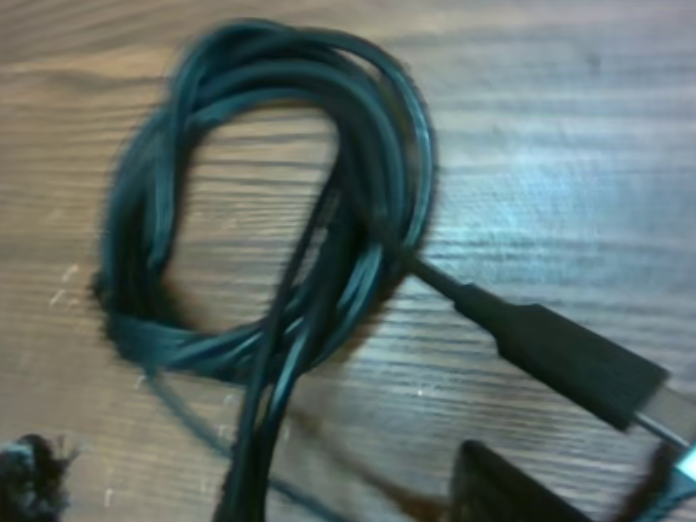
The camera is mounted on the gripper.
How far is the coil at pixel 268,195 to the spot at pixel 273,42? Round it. approx. 5 centimeters
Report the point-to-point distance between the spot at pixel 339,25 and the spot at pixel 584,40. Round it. approx. 7 centimeters
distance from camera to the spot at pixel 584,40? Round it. approx. 17 centimeters
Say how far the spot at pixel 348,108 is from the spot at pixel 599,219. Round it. approx. 8 centimeters
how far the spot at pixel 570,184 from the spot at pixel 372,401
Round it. approx. 8 centimeters
